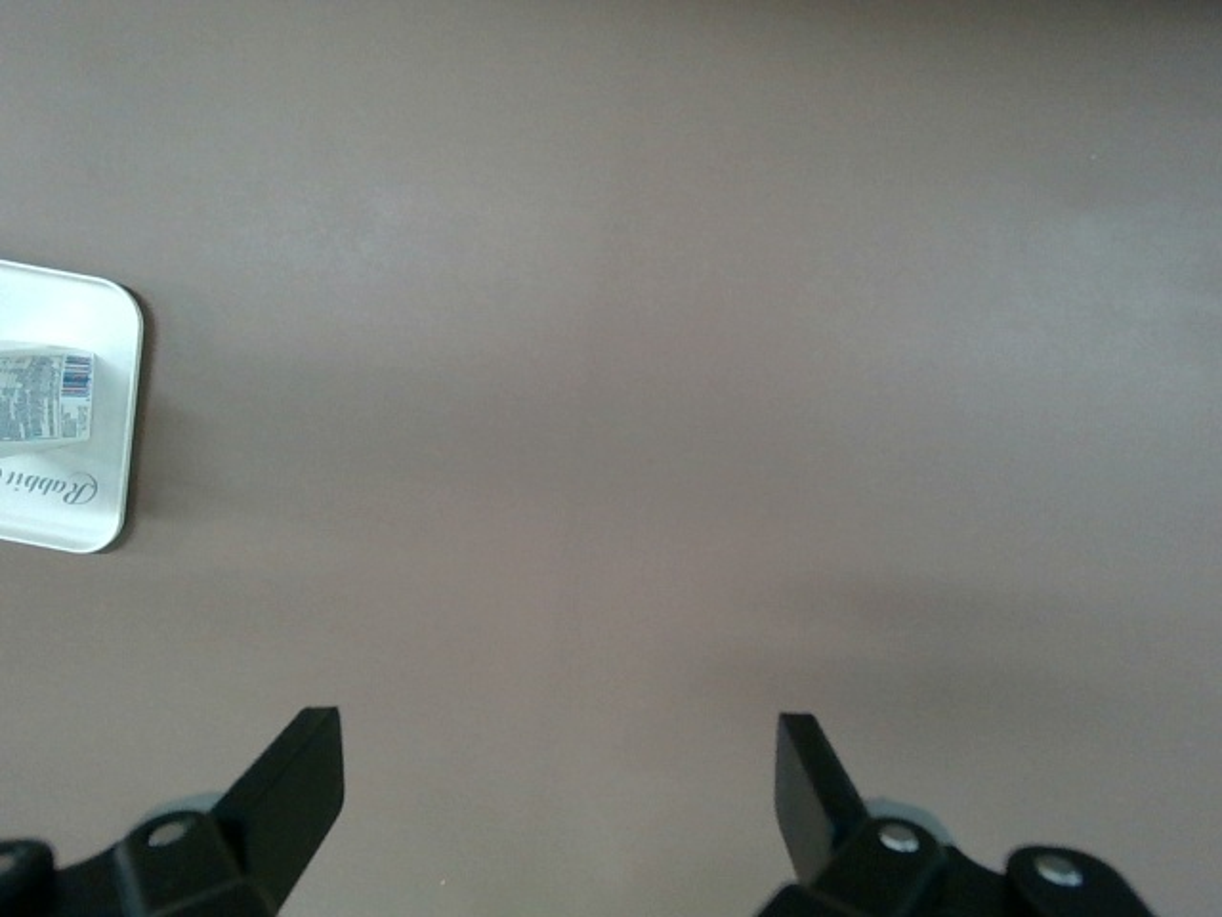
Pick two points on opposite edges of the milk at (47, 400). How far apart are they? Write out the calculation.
Physical span ≈ 7.6 cm
Edge pixels: (47, 346), (47, 447)
Span in pixels = 447 − 346 = 101 px
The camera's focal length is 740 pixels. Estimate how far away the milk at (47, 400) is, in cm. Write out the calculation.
Depth = focal length × physical span / span in pixels = 740 × 7.6 / 101 = 55.7 cm
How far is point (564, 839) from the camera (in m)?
0.628
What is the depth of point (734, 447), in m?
0.581
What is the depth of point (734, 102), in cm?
54.9
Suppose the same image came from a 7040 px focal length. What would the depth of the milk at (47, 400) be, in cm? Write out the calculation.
Depth = focal length × physical span / span in pixels = 7040 × 7.6 / 101 = 529.7 cm
